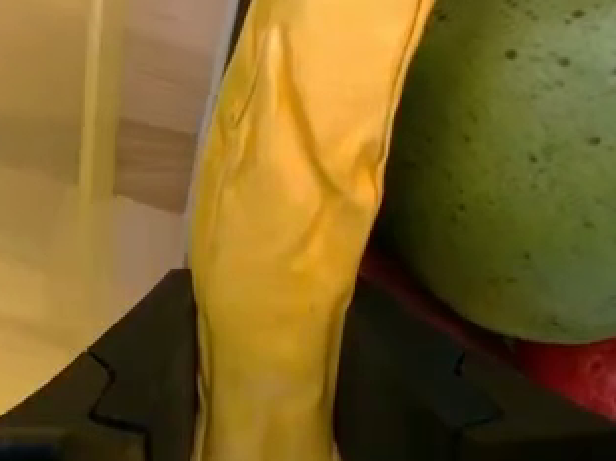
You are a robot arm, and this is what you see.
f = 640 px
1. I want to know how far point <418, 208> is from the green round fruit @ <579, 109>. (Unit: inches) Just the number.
1.1
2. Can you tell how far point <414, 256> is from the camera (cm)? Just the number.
11.9
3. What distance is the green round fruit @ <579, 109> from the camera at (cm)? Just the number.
9.7
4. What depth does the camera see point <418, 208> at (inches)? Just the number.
4.4
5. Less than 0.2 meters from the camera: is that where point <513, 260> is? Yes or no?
yes
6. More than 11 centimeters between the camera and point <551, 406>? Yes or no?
no
